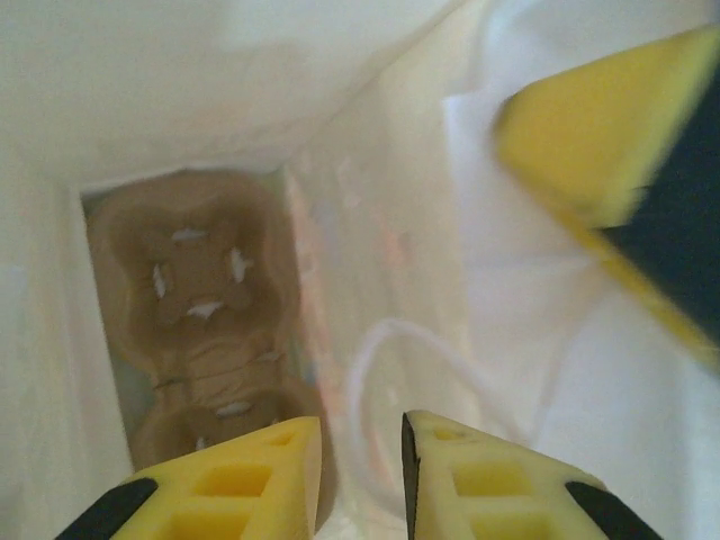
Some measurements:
| the spot at pixel <642, 51> range from camera | 7.2 cm. |
| range to the spot at pixel <466, 453> | 7.1 cm. |
| depth reading for the spot at pixel <289, 430> | 8.1 cm. |
